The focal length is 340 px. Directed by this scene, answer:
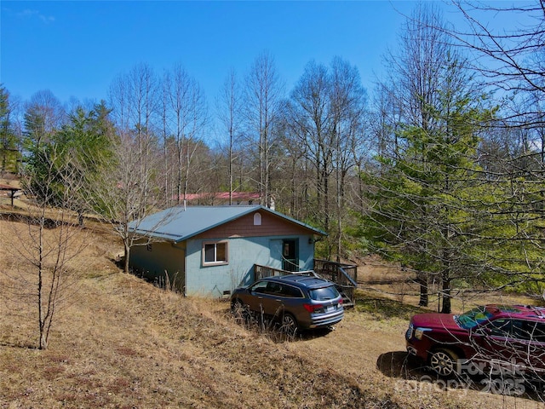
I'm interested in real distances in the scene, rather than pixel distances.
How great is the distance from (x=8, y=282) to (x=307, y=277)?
9.79m

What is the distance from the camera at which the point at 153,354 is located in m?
7.39

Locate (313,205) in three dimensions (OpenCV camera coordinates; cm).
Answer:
(321, 10, 2672)

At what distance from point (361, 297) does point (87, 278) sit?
12.2m

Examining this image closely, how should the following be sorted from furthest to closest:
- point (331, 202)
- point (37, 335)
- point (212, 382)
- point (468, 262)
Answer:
point (331, 202), point (37, 335), point (212, 382), point (468, 262)

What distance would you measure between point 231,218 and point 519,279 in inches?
490

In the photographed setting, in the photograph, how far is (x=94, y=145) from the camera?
21578 mm

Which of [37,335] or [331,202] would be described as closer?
[37,335]

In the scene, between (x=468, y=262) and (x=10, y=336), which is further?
(x=10, y=336)

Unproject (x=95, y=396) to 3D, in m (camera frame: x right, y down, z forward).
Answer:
(-2.73, 2.96, 5.31)

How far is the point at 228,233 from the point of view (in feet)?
51.2

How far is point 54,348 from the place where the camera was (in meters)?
6.96

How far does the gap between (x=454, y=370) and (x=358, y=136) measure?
54.6 ft

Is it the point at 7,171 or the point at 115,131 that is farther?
the point at 7,171

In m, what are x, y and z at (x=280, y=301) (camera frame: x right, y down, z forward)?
(0.25, 3.03, 10.80)

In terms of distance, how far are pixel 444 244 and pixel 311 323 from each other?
6.42m

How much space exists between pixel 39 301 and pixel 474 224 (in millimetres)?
7598

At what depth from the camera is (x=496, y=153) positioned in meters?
3.60

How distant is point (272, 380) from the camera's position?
678cm

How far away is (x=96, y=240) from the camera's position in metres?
22.9

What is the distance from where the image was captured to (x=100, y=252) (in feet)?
65.3

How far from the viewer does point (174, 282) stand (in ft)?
48.4

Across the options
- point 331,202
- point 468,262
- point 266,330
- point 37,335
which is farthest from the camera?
point 331,202
